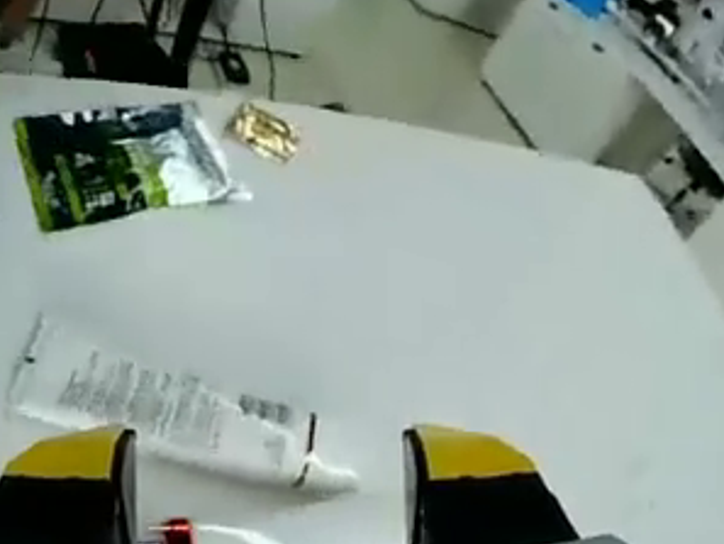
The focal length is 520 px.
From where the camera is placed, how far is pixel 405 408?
337 mm

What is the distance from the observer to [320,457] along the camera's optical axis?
0.26 m

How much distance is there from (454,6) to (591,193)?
10.019 feet

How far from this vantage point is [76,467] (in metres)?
0.08

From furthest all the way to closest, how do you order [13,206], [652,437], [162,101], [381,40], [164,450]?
[381,40]
[652,437]
[162,101]
[13,206]
[164,450]

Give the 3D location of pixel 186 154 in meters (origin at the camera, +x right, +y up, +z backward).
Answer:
(-0.133, 0.089, -0.370)

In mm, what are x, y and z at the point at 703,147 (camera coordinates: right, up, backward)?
(1583, 487, -1928)

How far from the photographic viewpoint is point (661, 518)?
15.57 inches

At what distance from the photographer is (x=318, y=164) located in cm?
44.8

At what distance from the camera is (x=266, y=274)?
346 mm

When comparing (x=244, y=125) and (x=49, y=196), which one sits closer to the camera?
(x=49, y=196)

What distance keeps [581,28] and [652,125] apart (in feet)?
2.43

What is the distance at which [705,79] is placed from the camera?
4.03m

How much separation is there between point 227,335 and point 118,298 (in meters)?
0.07

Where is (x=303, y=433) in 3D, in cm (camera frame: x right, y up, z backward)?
(-2.8, -8.4, -25.9)

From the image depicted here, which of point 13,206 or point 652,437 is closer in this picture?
point 13,206

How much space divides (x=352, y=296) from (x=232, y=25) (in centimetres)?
176.8

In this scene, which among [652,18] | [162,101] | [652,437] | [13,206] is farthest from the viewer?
[652,18]

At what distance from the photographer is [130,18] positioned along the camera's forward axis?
1.54m

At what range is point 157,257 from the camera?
30.9cm

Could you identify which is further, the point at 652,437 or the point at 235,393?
the point at 652,437

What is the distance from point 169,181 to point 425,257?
0.22 meters

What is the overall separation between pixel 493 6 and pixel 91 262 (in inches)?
146.14
